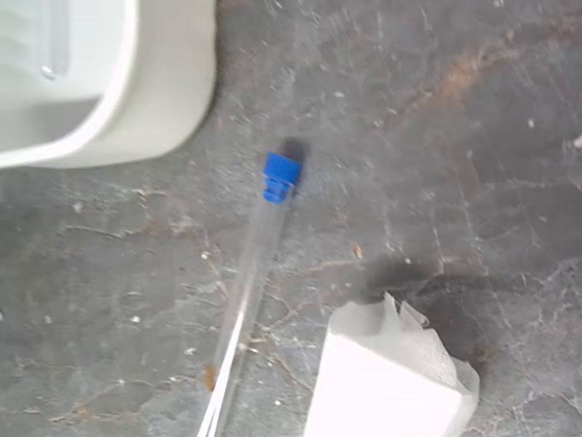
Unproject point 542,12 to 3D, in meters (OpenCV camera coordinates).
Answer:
(0.101, -0.076, 0.184)

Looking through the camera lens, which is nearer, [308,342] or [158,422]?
[308,342]

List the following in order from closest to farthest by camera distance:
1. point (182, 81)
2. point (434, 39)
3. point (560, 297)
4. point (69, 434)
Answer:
point (560, 297) → point (434, 39) → point (182, 81) → point (69, 434)

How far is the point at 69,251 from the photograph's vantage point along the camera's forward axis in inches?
12.35

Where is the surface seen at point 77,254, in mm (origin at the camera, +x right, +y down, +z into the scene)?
(-123, 22, 309)

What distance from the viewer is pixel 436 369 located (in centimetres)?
16.1

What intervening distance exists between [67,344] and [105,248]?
61 millimetres

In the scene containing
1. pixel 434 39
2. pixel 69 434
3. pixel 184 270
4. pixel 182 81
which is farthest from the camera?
pixel 69 434

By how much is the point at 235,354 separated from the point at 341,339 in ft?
0.29

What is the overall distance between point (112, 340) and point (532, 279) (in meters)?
0.23

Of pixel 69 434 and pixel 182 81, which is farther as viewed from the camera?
pixel 69 434

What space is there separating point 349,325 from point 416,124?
88 mm

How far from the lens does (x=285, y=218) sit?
238 millimetres

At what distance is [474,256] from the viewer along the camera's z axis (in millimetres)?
190

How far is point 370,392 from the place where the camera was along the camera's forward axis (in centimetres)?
16.8

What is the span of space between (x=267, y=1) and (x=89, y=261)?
172 millimetres

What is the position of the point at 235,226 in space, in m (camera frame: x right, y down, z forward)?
(-0.026, 0.004, 0.253)

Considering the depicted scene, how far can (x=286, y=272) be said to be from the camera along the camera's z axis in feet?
0.77

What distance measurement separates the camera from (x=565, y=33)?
179mm

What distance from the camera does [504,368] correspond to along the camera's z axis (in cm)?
18.0

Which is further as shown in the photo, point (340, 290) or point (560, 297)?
point (340, 290)

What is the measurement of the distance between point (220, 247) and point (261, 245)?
0.03m

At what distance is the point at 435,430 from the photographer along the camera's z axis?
15.8 centimetres
